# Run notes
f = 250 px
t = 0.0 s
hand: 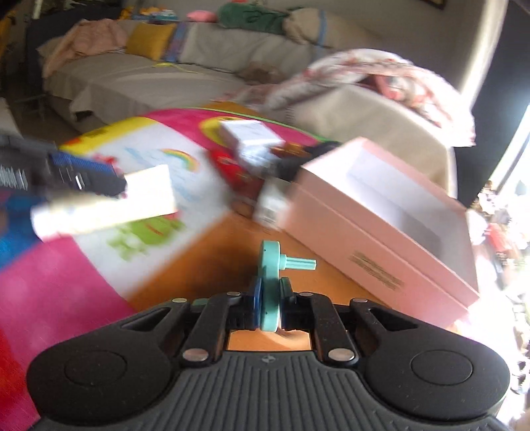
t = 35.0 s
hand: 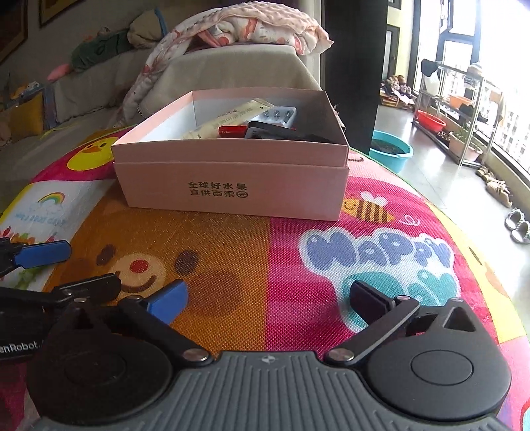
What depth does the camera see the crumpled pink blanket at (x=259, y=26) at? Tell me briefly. Roughly 376 millimetres from the viewpoint.
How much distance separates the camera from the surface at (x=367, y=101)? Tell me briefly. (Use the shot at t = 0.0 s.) Approximately 389 millimetres.
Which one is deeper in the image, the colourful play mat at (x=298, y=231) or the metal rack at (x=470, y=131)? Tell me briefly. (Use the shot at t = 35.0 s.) The more distant is the metal rack.
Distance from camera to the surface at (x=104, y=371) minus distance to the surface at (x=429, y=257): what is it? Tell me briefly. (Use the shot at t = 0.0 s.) Close to -120 millimetres.
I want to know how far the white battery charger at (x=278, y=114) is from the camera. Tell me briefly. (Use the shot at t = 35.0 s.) 291 millimetres from the camera.
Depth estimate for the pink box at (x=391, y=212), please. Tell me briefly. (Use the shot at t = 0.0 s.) Approximately 323 millimetres.
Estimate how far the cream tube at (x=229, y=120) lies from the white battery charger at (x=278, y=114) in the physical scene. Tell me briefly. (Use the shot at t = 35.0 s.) It comes to 66 millimetres.
